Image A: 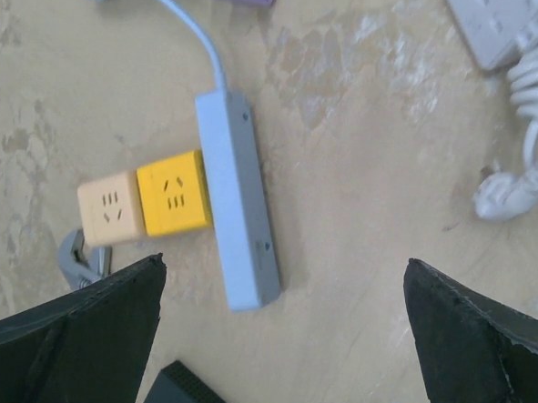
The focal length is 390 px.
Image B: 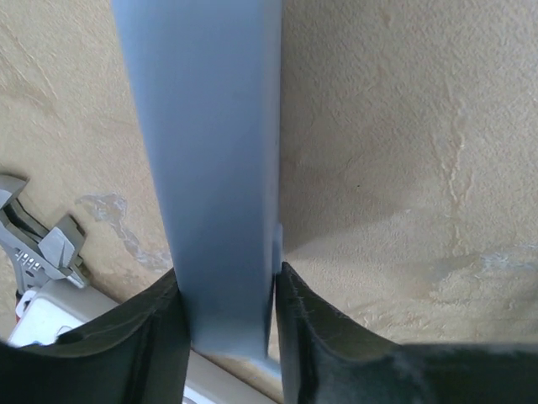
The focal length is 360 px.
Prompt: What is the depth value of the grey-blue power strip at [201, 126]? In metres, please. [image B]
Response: 0.072 m

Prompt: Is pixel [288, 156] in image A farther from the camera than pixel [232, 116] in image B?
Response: yes

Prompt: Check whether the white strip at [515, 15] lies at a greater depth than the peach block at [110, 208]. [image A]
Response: no

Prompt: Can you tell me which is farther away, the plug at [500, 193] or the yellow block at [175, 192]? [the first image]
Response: the yellow block

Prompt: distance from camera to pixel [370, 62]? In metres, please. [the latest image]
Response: 0.098 m

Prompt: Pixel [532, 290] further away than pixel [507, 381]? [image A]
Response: yes

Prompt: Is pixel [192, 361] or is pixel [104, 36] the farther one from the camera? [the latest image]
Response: pixel [192, 361]

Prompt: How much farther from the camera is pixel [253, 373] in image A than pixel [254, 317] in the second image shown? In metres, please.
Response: 0.238 m

